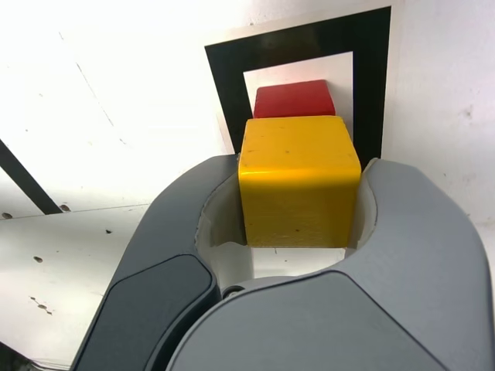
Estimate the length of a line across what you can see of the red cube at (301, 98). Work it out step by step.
True span ≈ 3.9 cm
Edge pixels: (255, 101), (331, 97)
Span in the image = √((331 − 255)² + (101 − 97)²) = 76 px
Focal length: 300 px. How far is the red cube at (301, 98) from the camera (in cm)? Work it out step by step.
Distance from the camera = focal length × true span / span in the image = 300 × 3.9 / 76 = 15.4 cm
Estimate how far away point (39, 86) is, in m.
0.192
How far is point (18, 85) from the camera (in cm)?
19.2
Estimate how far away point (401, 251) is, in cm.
6.6
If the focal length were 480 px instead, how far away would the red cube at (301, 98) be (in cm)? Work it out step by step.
Distance from the camera = focal length × true span / span in the image = 480 × 3.9 / 76 = 24.6 cm
